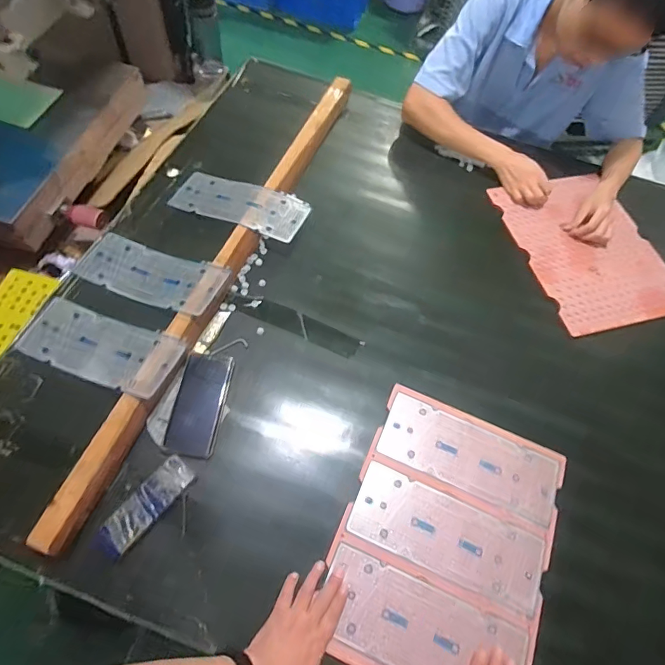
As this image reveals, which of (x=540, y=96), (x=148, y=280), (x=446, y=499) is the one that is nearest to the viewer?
(x=446, y=499)

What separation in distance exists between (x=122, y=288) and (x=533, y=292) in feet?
2.448

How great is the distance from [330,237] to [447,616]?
2.108 ft

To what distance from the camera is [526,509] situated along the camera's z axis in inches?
25.50

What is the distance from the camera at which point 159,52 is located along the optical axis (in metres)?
1.174

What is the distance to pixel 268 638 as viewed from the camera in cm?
52.3

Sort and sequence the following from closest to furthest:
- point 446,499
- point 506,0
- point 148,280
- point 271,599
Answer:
point 271,599 → point 446,499 → point 148,280 → point 506,0

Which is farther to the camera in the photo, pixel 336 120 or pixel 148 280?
pixel 336 120

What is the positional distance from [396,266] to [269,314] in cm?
25.5

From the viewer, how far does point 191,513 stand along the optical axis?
620mm

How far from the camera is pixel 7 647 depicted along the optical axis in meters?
1.035

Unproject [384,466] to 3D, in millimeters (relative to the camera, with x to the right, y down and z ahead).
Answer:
(79, 202, 664)

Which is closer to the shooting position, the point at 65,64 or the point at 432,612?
the point at 432,612

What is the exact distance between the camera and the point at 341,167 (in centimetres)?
96.8

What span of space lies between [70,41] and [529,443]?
1132mm

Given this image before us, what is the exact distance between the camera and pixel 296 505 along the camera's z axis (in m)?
0.634

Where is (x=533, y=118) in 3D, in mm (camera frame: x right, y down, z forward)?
(496, -527, 1087)

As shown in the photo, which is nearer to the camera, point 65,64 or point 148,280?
point 148,280

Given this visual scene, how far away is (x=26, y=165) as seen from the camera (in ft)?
2.973

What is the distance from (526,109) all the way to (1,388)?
123.5 centimetres

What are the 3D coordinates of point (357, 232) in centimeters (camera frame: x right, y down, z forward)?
(4.9, -19.7, 86.9)

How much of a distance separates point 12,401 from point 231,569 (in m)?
0.416

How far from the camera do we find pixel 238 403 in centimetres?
70.0
